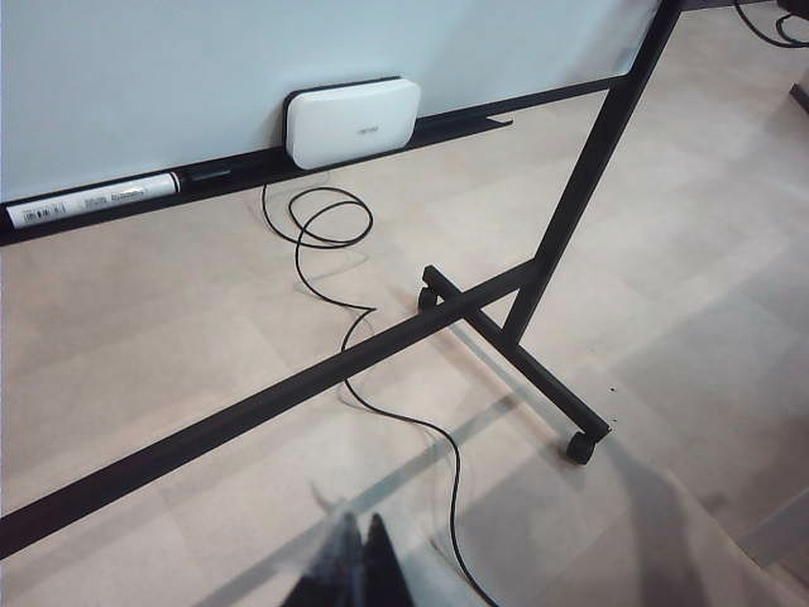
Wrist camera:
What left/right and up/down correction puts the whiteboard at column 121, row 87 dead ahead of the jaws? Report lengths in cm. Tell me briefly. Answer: Approximately 18.2 cm to the left and 2.2 cm up.
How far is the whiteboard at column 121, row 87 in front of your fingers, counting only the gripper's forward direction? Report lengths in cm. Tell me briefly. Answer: Around 32.5 cm forward.
